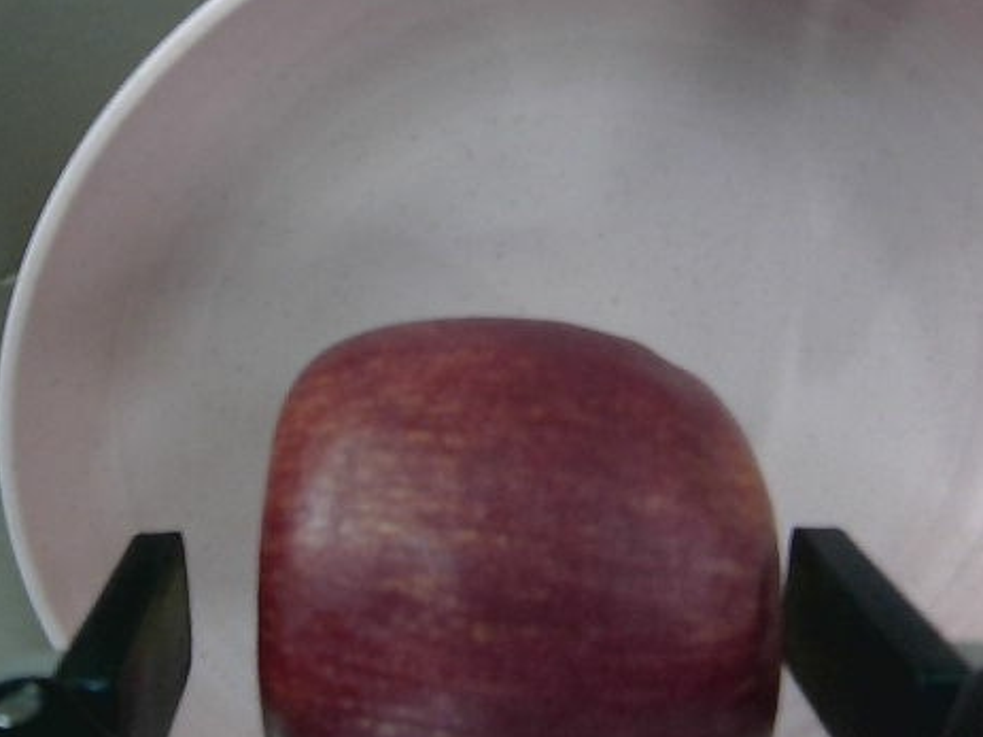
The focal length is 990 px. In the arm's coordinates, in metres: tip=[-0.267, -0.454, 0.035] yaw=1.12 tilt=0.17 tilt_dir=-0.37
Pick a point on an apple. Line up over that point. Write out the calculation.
Apple: at (516, 572)
Where the gripper would land: (483, 556)
Offset right in the image ≈ 0.002 m
Offset up in the image ≈ 0.025 m
Image right, in the arm's axes = (cos(yaw), sin(yaw)) = (cos(1.12), sin(1.12)) = (0.436, 0.900)
Image up, in the arm's axes = (-sin(yaw), cos(yaw)) = (-0.900, 0.436)
Move = offset right × image right + offset up × image up = 0.002 × (0.436, 0.900) + 0.025 × (-0.900, 0.436) = (-0.022, 0.013) m
New position = tip + move = (-0.267, -0.454) + (-0.022, 0.013) = (-0.289, -0.441) m
Distance to move = √((-0.022)² + 0.013²) = 0.026 m
Lined up before the move (within 0.02 m)? 0.026 ≥ 0.02, so no
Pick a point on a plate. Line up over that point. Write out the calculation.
Plate: at (565, 86)
Where the gripper would land: (483, 556)
Offset right in the image ≈ 0.015 m
Offset up in the image ≈ 0.070 m
Image right, in the arm's axes = (cos(yaw), sin(yaw)) = (cos(1.12), sin(1.12)) = (0.436, 0.900)
Image up, in the arm's axes = (-sin(yaw), cos(yaw)) = (-0.900, 0.436)
Move = offset right × image right + offset up × image up = 0.015 × (0.436, 0.900) + 0.070 × (-0.900, 0.436) = (-0.056, 0.044) m
New position = tip + move = (-0.267, -0.454) + (-0.056, 0.044) = (-0.323, -0.410) m
Distance to move = √((-0.056)² + 0.044²) = 0.071 m
Lined up before the move (within 0.02 m)? 0.071 ≥ 0.02, so no
